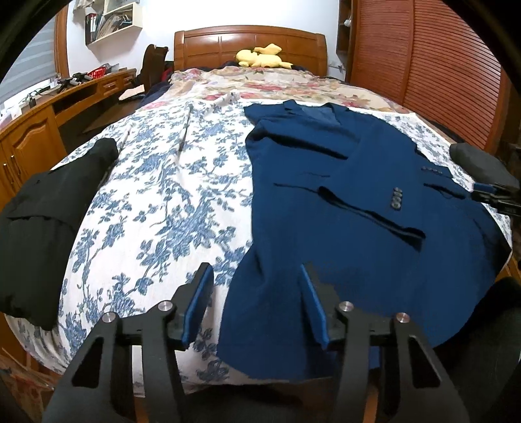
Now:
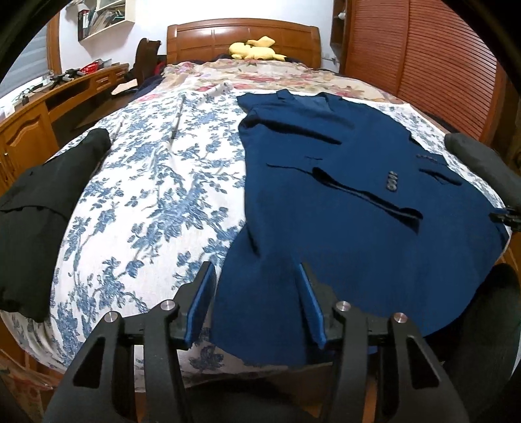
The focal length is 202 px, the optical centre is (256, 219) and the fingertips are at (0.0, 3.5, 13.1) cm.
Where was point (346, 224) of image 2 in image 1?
[349, 245]
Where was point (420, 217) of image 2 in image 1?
[423, 236]
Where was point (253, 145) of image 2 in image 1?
[260, 160]
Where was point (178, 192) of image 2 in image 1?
[186, 209]
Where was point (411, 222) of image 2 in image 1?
[414, 241]
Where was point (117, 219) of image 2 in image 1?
[125, 234]
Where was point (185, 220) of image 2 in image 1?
[193, 239]
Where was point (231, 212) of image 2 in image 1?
[238, 232]
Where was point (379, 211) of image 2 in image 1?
[383, 230]
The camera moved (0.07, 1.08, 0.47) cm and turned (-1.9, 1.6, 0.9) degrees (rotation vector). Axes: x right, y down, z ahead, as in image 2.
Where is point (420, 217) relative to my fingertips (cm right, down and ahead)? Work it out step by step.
Match in image 1: (423, 236)
Lens distortion: too large to triangulate
Depth by eye ≈ 14.9 cm
Right of the camera ≈ 16.1 cm
Down from the camera ≈ -0.2 cm
From the fingertips = (right, down, depth) − fingertips = (16.1, -0.2, 14.9) − (0.0, 3.5, 13.1) = (16.1, -3.7, 1.8) cm
Is that point where the fingertips would close? no
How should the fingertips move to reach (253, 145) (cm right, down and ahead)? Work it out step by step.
Match in image 1: (260, 160)
Lens distortion: small
Without the rotation = (260, 160) rotated by (1.9, -1.6, -0.9) degrees = (253, 153)
Disparity in y = 153 − 145 = 8 px, too small to triangulate
Depth by eye ≈ 25.7 cm
Right of the camera ≈ -0.4 cm
Down from the camera ≈ -9.9 cm
From the fingertips = (right, down, depth) − fingertips = (-0.4, -9.9, 25.7) − (0.0, 3.5, 13.1) = (-0.4, -13.4, 12.6) cm
Is that point where the fingertips would close? no
